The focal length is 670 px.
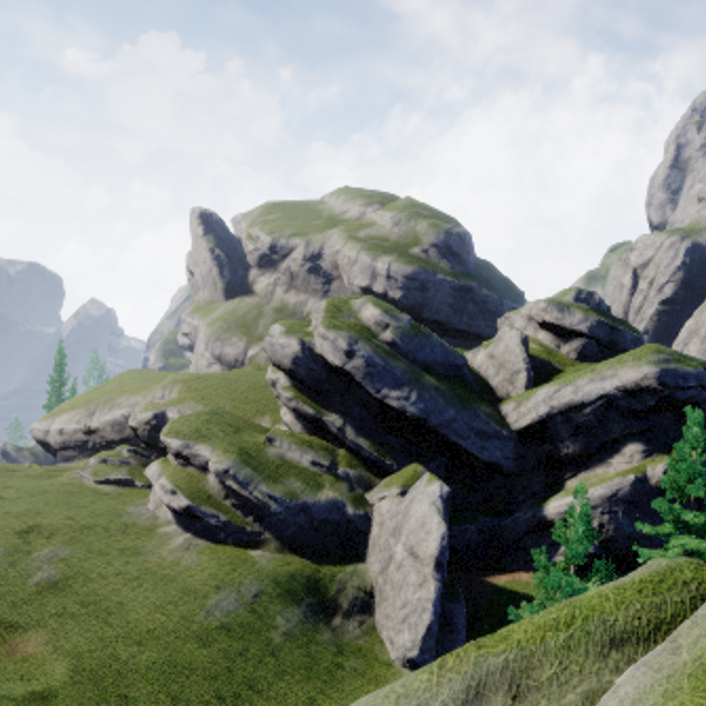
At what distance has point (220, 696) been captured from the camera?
29742 mm

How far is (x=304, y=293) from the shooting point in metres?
74.4

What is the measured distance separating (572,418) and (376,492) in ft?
40.6

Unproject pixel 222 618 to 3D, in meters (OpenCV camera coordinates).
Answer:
(-6.43, 12.95, 33.77)

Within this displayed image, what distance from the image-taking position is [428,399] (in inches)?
1636

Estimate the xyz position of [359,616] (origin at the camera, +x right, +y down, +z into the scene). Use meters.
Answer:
(0.31, 14.06, 37.04)

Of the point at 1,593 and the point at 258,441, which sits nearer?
the point at 1,593

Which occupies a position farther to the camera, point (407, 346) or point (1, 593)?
point (407, 346)

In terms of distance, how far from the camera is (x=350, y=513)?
40878 millimetres

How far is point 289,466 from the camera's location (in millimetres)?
42543

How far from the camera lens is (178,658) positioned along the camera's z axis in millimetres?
30973

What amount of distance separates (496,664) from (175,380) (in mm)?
54338

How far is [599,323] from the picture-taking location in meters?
47.9

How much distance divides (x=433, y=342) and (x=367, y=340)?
4.61m

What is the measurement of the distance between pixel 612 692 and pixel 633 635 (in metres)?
0.96

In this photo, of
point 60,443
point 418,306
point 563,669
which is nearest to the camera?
point 563,669

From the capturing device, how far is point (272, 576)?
121ft

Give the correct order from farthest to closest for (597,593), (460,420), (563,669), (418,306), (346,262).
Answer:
(346,262) → (418,306) → (460,420) → (597,593) → (563,669)

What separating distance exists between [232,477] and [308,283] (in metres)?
36.8

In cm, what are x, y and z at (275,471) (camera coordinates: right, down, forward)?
(-482, 718, 4185)

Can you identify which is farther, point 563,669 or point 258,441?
point 258,441

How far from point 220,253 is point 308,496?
45021 millimetres

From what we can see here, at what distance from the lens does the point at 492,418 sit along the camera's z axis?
4214 centimetres
